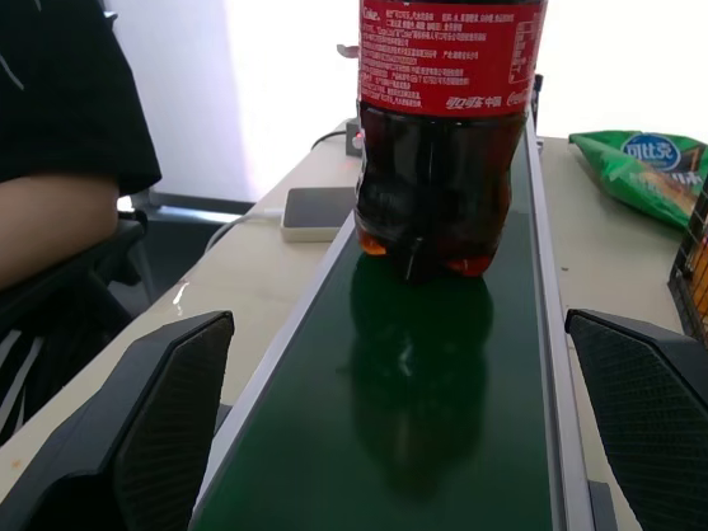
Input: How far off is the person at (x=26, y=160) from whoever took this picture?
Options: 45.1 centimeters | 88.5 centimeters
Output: 45.1 centimeters
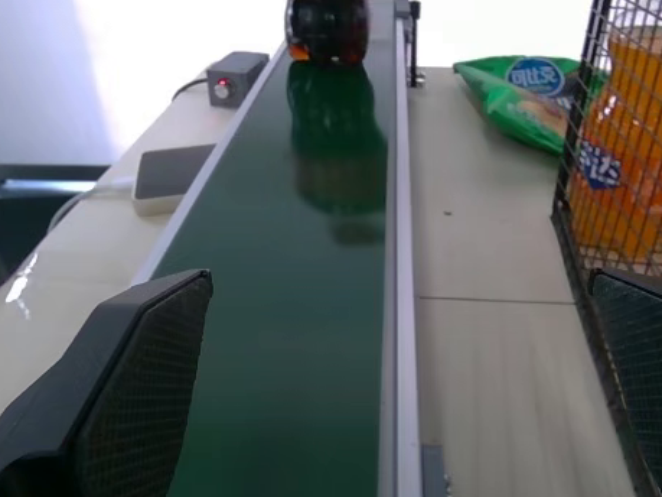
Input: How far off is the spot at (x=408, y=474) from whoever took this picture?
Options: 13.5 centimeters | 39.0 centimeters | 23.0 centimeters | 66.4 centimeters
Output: 13.5 centimeters
